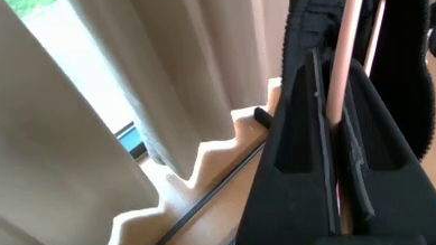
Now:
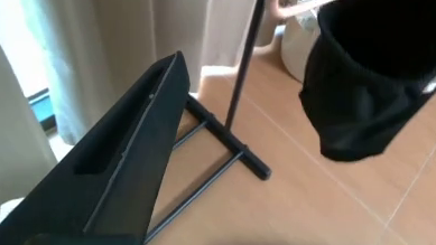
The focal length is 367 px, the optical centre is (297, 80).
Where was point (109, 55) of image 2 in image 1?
[174, 84]
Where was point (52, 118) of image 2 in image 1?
[141, 144]
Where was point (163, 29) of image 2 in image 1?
[218, 53]
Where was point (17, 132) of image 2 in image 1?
[109, 159]
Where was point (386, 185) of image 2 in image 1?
out of view
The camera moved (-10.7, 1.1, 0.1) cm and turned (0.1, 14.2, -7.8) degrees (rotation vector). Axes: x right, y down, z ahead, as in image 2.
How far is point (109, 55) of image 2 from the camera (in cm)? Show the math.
Same point in image 1: (174, 84)
Lens distortion: small
With the camera's turn undone = (174, 84) rotated by (-0.1, -14.2, 7.8) degrees = (62, 60)
Disparity in x = 62 - 109 = -47 px
Pixels from centre = 62 - 297 = -235 px
Depth = (focal length * move right - pixels from centre * move ahead) / disparity = (367 * (-10.7) - (-235) * 0.1) / (-47) = (-3926.9 - (-23.5)) / (-47) = -3903.4 / (-47) = 83.1 cm
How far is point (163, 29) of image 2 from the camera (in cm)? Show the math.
Same point in image 1: (218, 53)
Lens distortion: small
With the camera's turn undone = (218, 53) rotated by (-0.1, -14.2, 7.8) degrees = (121, 33)
Disparity in x = 121 - 163 = -42 px
Pixels from centre = 121 - 297 = -176 px
Depth = (focal length * move right - pixels from centre * move ahead) / disparity = (367 * (-10.7) - (-176) * 0.1) / (-42) = (-3926.9 - (-17.6)) / (-42) = -3909.3 / (-42) = 93.1 cm
